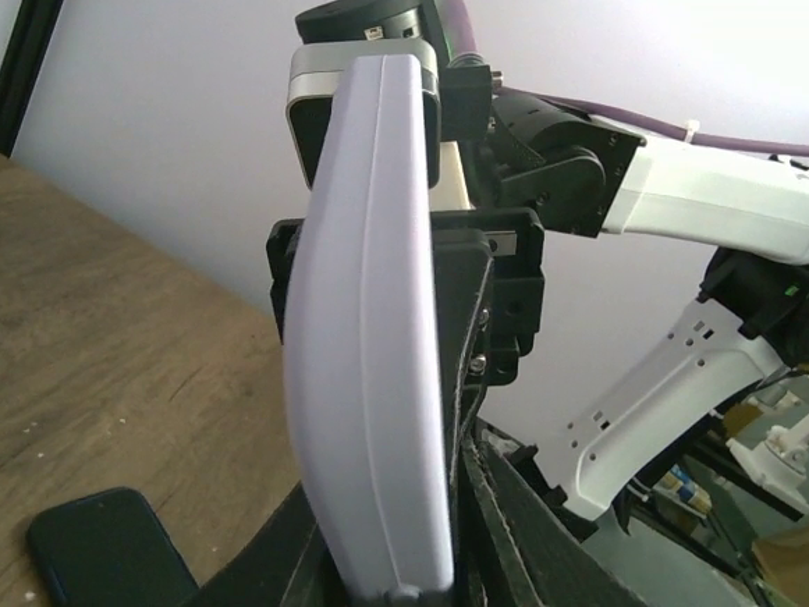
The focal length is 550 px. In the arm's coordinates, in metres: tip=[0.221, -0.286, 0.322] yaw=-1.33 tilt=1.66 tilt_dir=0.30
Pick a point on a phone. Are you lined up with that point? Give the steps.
Phone: at (102, 552)
Spot straight below the gripper: below the picture
Gap right in the picture ≈ -0.060 m
Gap up in the picture ≈ 0.194 m
Picture right, in the arm's axes = (cos(yaw), sin(yaw)) = (cos(-1.33), sin(-1.33)) = (0.238, -0.971)
Picture up, in the arm's axes = (-sin(yaw), cos(yaw)) = (0.971, 0.238)
Move = gap right × picture right + gap up × picture up = -0.060 × (0.238, -0.971) + 0.194 × (0.971, 0.238) = (0.174, 0.104) m
New position = tip + move = (0.221, -0.286) + (0.174, 0.104) = (0.395, -0.182) m
Distance to move = √(0.174² + 0.104²) = 0.203 m
Lined up (within 0.02 m)? 0.203 ≥ 0.02, so no
